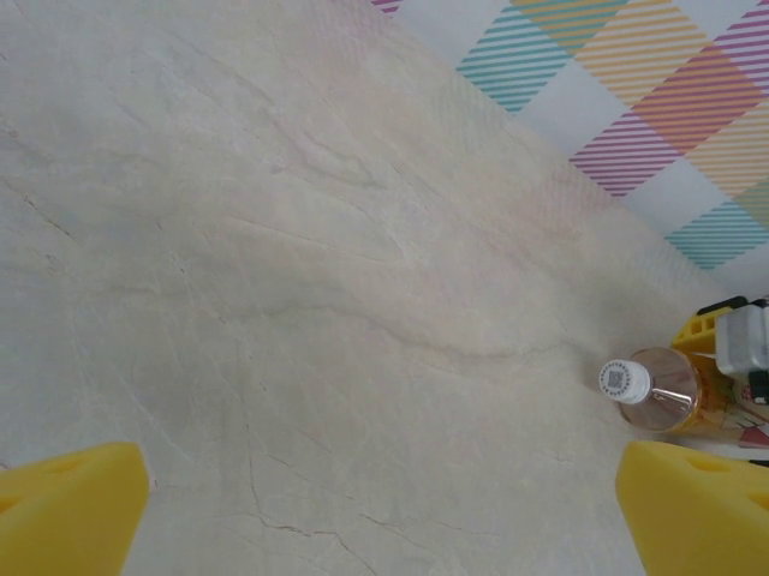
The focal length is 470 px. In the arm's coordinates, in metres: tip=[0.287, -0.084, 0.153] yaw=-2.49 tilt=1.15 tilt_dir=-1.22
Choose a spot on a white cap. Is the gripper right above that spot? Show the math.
White cap: pixel (623, 381)
Spot straight below the gripper: (196, 540)
Offset right in the image ≈ 0.257 m
Offset up in the image ≈ 0.107 m
Image right, in the arm's axes = (cos(yaw), sin(yaw)) = (cos(-2.49), sin(-2.49)) = (-0.795, -0.606)
Image up, in the arm's axes = (-sin(yaw), cos(yaw)) = (0.606, -0.795)
Move = offset right × image right + offset up × image up = 0.257 × (-0.795, -0.606) + 0.107 × (0.606, -0.795) = (-0.139, -0.241) m
New position = tip + move = (0.287, -0.084) + (-0.139, -0.241) = (0.148, -0.325) m
Length of the move = √((-0.139)² + (-0.241)²) = 0.278 m
Lined up (within 0.02 m)? 0.278 ≥ 0.02, so no
